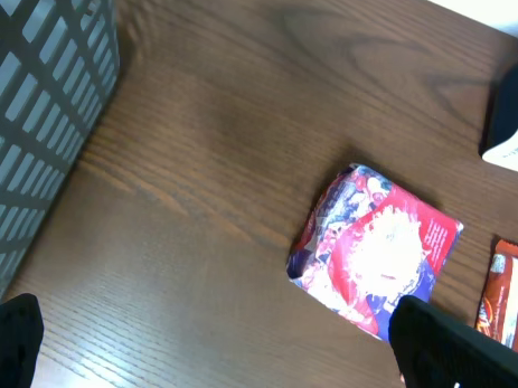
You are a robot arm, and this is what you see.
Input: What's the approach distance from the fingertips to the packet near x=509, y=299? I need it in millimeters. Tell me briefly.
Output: Something like 211 mm.
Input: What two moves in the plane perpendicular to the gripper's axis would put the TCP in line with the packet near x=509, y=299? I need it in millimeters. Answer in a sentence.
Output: Shift 302 mm to the right and 192 mm down.
